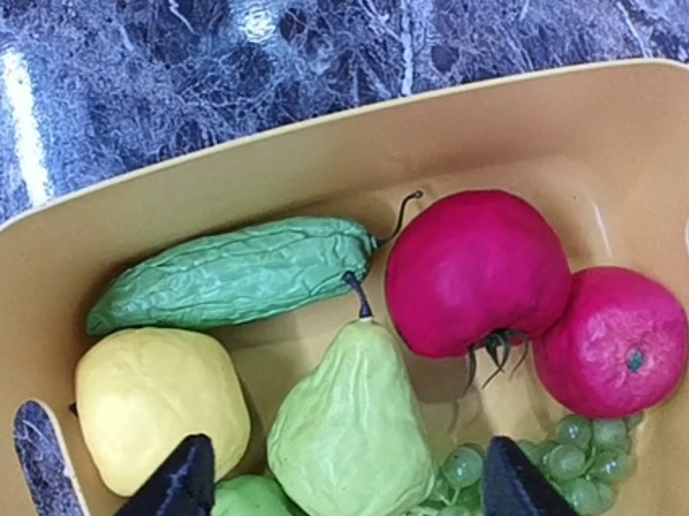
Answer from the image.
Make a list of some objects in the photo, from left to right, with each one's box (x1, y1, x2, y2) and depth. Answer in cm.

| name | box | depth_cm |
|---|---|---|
| yellow fruit | [76, 328, 251, 495] | 18.4 |
| green cucumber | [87, 217, 390, 335] | 22.5 |
| pink round fruit | [387, 191, 571, 359] | 20.0 |
| green round fruit | [442, 445, 484, 490] | 22.6 |
| pink round fruit | [534, 267, 689, 419] | 20.7 |
| green round fruit | [547, 443, 587, 482] | 21.9 |
| green round fruit | [555, 414, 592, 450] | 23.5 |
| green round fruit | [589, 450, 632, 484] | 22.8 |
| green round fruit | [592, 421, 629, 450] | 23.1 |
| green round fruit | [595, 480, 616, 514] | 22.0 |

